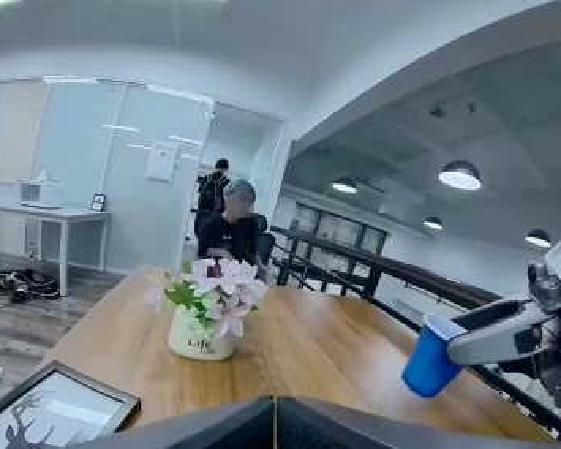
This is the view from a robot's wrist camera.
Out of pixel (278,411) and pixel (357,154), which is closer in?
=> Pixel (278,411).
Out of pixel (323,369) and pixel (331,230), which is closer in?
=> Pixel (323,369).
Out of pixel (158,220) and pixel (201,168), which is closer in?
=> Pixel (158,220).
